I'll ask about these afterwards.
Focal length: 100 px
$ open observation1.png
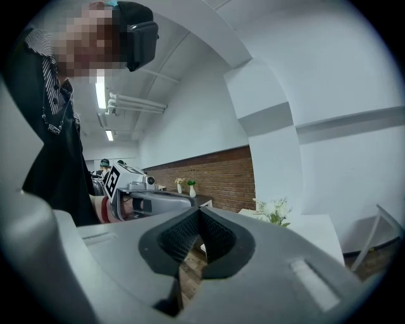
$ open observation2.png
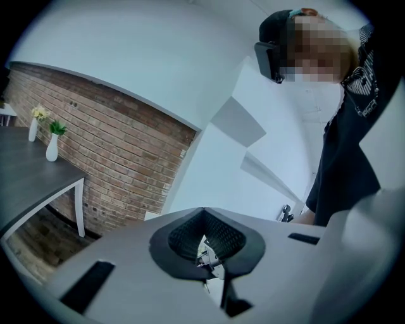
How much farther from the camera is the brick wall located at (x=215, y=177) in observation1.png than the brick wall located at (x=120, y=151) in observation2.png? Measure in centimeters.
67 centimetres

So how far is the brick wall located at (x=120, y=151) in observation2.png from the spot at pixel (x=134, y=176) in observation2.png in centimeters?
21 centimetres

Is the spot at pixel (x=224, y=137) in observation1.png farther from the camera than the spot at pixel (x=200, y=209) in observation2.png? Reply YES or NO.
YES

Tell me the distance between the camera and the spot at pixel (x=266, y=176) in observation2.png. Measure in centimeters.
127 centimetres

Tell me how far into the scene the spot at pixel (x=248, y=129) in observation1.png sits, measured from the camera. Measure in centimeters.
69 centimetres

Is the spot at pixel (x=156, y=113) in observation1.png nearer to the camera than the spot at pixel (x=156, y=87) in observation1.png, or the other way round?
the spot at pixel (x=156, y=87) in observation1.png

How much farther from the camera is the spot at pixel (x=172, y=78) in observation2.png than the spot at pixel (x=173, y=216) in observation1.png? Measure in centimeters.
45 centimetres

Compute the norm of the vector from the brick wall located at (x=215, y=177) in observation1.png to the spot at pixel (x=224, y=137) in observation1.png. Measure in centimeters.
55 centimetres

